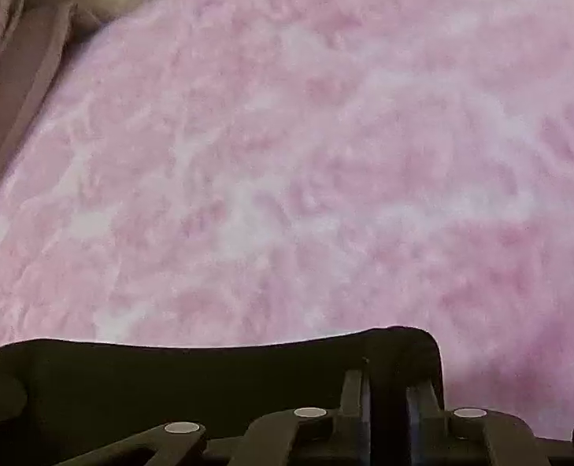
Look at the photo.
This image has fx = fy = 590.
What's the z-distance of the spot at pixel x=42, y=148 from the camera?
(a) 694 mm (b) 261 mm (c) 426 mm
(a) 694 mm
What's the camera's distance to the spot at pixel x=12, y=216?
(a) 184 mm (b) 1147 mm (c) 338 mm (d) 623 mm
(d) 623 mm
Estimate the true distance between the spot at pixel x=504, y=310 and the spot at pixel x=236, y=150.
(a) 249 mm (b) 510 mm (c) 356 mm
(a) 249 mm
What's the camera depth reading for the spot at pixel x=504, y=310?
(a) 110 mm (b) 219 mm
(b) 219 mm
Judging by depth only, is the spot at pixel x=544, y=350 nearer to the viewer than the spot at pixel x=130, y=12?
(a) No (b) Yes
(b) Yes
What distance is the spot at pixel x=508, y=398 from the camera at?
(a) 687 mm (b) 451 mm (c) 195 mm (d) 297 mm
(c) 195 mm
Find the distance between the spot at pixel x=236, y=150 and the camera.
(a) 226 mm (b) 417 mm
(b) 417 mm
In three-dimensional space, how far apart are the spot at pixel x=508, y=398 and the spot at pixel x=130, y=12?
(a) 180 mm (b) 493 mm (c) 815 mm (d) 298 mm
(c) 815 mm
